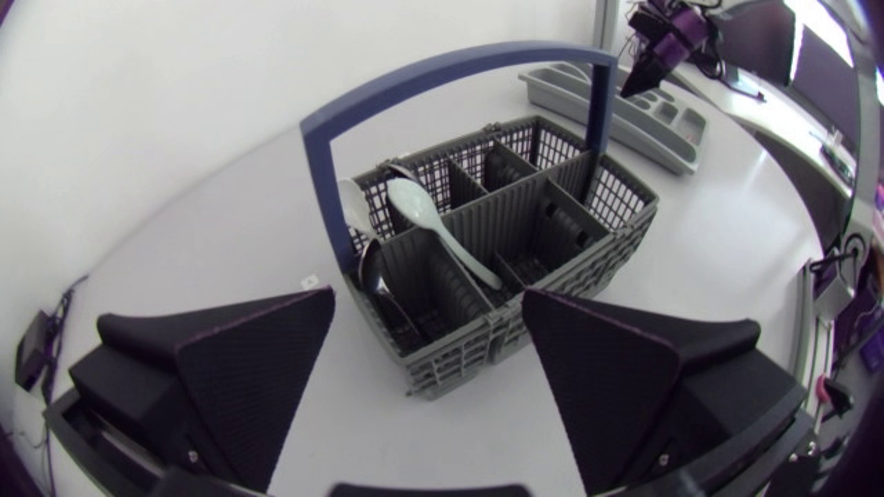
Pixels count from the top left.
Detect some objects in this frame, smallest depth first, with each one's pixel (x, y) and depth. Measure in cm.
- white plastic spoon: [409, 198]; 17.1 cm
- gray cutlery basket: [524, 198]; 23.1 cm
- white plastic spoon: [355, 206]; 23.5 cm
- gray cutlery tray: [659, 126]; 41.3 cm

